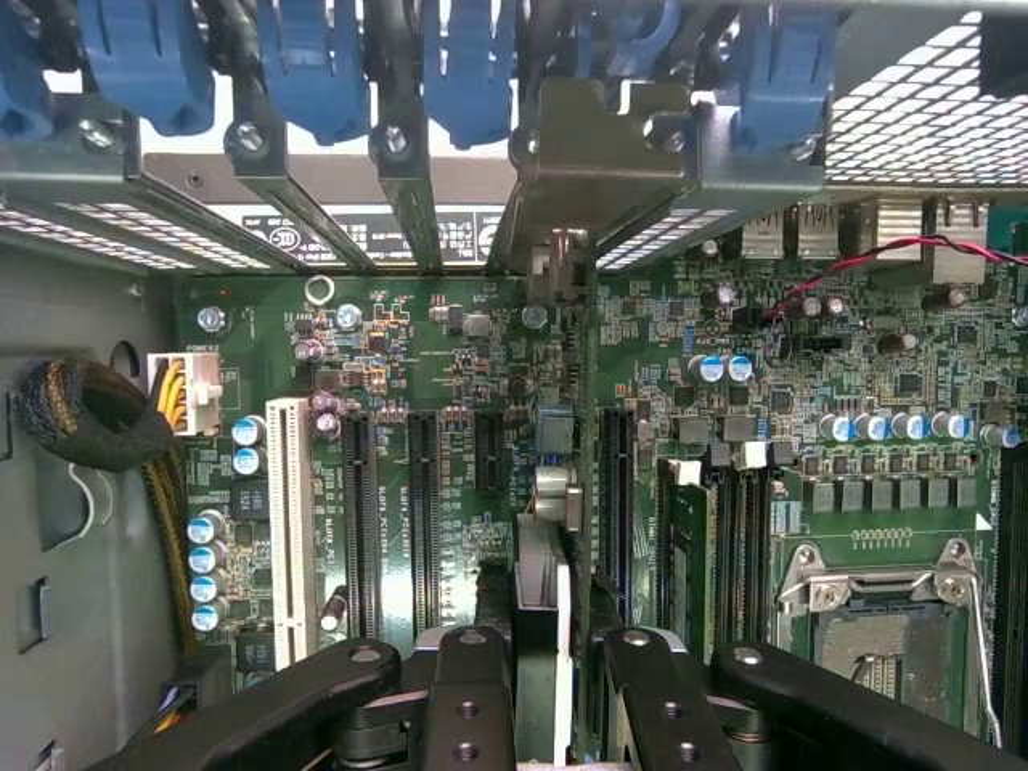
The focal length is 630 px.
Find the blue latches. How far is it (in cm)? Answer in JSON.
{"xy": [468, 63], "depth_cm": 7.8}
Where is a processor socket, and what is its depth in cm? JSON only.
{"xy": [874, 619], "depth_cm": 21.7}
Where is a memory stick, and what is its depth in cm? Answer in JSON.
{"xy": [688, 546], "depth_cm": 19.1}
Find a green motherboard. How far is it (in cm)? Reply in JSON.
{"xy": [434, 339], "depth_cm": 20.1}
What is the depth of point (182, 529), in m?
0.195
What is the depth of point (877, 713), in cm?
8.3
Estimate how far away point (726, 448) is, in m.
0.193
